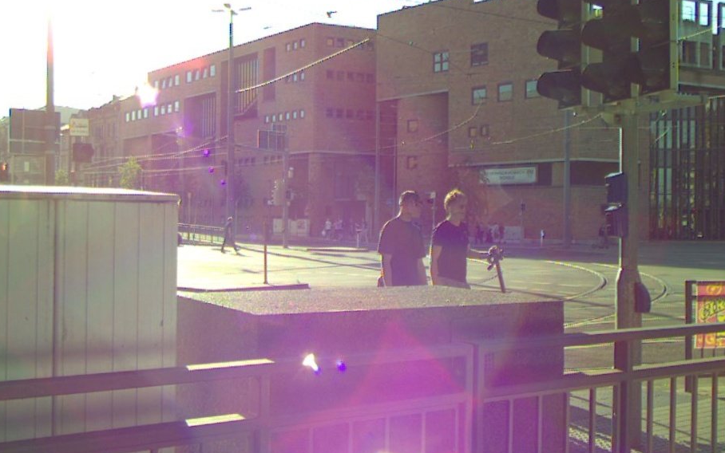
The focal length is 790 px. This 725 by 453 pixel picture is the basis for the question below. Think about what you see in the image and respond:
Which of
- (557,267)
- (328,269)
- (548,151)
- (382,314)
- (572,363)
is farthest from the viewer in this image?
(548,151)

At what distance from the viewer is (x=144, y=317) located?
11345 millimetres

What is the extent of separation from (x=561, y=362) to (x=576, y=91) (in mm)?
4371

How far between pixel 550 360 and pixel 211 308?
18.9ft

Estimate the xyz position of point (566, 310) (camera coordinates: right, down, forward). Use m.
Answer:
(3.33, 1.35, 13.88)

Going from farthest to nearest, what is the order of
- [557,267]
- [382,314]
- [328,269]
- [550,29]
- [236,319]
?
1. [557,267]
2. [328,269]
3. [236,319]
4. [382,314]
5. [550,29]

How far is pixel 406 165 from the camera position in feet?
249

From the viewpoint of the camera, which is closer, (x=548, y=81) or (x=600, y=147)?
(x=548, y=81)

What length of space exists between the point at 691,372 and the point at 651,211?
64659 mm

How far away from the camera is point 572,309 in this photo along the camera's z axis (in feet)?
46.7

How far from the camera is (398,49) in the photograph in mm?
76323

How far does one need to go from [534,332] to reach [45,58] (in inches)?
1026

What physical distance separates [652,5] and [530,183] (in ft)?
209

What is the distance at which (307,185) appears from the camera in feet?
255

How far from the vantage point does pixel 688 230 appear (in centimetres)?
6975

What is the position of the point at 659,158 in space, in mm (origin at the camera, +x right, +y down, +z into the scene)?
(24094, -5483, 69624)

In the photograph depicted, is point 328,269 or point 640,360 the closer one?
point 640,360

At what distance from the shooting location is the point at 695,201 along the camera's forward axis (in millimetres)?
69887

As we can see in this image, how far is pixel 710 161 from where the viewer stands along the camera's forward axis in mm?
70147

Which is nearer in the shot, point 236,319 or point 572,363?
point 572,363

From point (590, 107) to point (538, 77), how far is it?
411 mm

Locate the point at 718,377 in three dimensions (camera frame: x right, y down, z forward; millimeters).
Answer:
(3372, 1398, 8268)

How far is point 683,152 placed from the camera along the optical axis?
6995cm
